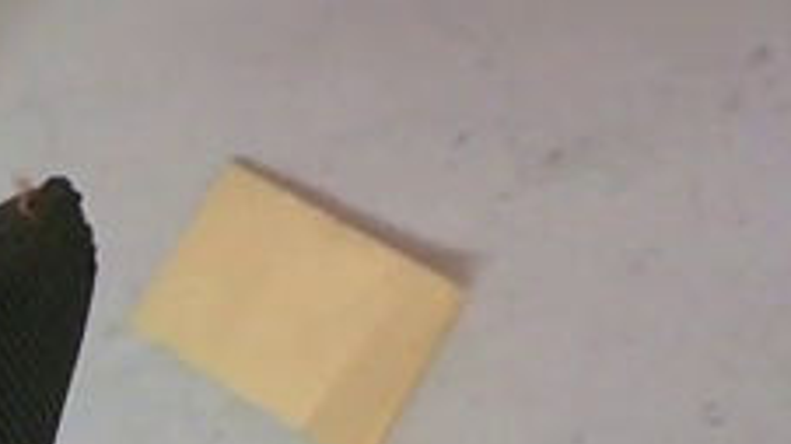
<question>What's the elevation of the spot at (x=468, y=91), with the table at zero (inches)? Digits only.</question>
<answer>0.0</answer>
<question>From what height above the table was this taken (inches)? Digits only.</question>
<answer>14.1</answer>
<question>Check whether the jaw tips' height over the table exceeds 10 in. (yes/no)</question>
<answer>No</answer>
